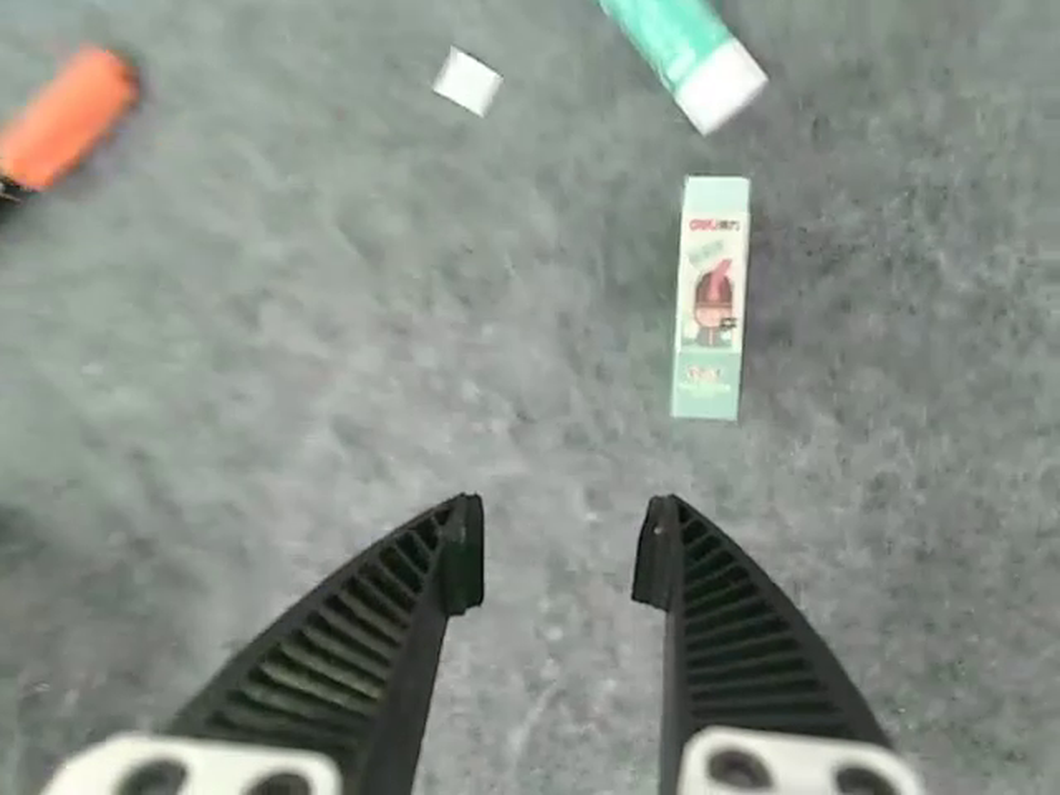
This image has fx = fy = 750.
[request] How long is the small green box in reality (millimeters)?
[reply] 58
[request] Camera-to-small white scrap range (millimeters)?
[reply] 199
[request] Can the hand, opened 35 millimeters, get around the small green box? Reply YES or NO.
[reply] YES.
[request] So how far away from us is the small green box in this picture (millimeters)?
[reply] 178
